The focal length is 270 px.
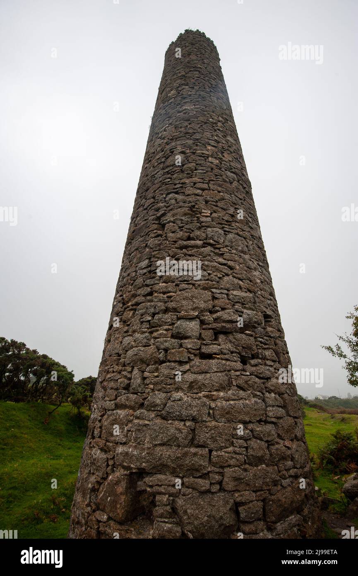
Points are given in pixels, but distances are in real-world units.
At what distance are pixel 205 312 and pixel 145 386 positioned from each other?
1376 mm

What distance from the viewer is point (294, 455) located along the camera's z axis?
12.2 feet

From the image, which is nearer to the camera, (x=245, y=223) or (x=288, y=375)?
(x=288, y=375)

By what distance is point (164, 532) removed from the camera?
301cm

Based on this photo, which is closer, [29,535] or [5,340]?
[29,535]

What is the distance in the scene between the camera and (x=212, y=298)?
4156mm

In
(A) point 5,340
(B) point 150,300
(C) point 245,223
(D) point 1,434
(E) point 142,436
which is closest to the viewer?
(E) point 142,436

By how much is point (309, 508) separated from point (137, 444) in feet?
8.50

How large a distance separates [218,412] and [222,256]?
243cm

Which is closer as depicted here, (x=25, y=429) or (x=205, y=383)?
(x=205, y=383)

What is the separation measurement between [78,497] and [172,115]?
25.6 ft

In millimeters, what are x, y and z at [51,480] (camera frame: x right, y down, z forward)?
(-5184, 7793, 10742)

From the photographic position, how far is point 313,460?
11.7 m

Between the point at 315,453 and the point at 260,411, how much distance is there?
1245 cm

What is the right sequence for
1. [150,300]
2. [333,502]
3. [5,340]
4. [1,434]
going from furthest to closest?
[5,340], [1,434], [333,502], [150,300]

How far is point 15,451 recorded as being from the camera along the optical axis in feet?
42.4

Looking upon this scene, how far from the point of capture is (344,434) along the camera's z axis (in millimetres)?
13203

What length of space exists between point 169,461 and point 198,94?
25.3ft

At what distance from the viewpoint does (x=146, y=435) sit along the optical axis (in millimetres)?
3467

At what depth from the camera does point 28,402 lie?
58.8 ft

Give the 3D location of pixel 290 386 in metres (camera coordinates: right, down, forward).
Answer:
(1.85, 1.64, 4.39)

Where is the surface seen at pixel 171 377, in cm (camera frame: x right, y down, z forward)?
(-10, 124, 366)

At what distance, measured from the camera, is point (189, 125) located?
6.02 metres
